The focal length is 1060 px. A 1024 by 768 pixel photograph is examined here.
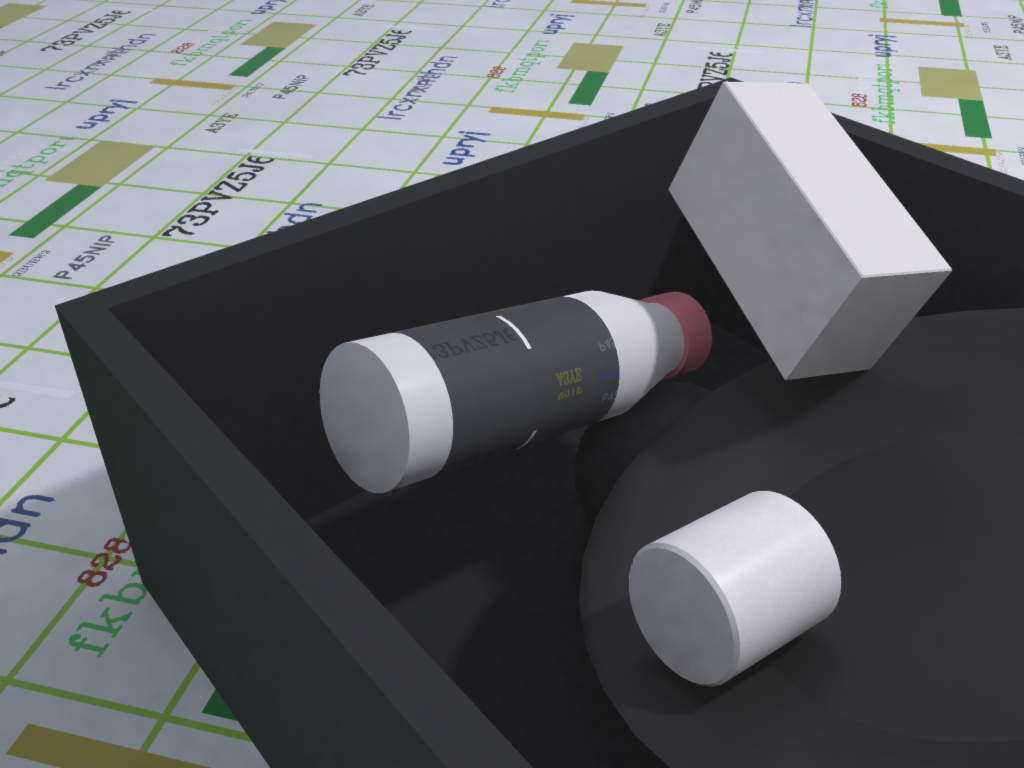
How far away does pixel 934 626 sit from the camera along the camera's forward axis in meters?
0.270

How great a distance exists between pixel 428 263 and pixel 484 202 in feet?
0.102

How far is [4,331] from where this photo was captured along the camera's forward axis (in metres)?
0.531

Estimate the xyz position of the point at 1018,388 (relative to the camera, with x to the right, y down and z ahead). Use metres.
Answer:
(0.156, 0.001, 0.325)

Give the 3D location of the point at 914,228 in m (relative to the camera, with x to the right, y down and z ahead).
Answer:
(0.123, -0.048, 0.323)

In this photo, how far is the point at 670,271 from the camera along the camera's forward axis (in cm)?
48.5

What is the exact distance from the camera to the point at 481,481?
42.8cm

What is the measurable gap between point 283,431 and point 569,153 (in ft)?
0.499

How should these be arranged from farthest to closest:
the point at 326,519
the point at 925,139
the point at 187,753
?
the point at 925,139 → the point at 326,519 → the point at 187,753

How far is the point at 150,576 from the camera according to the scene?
369 mm

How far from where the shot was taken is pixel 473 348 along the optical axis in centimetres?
30.0

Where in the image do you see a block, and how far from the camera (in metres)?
(803, 230), 0.320 metres

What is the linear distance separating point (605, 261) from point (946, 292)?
137mm

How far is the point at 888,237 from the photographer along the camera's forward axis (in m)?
0.316

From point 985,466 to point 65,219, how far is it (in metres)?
0.531

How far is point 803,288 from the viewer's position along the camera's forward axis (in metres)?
0.323

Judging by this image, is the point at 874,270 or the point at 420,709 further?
the point at 874,270

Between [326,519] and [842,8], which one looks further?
[842,8]
